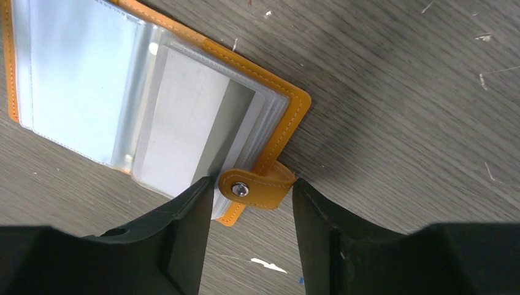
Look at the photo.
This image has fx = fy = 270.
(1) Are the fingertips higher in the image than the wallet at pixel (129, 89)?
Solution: No.
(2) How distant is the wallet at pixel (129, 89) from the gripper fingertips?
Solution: About 3.2 inches straight-line.
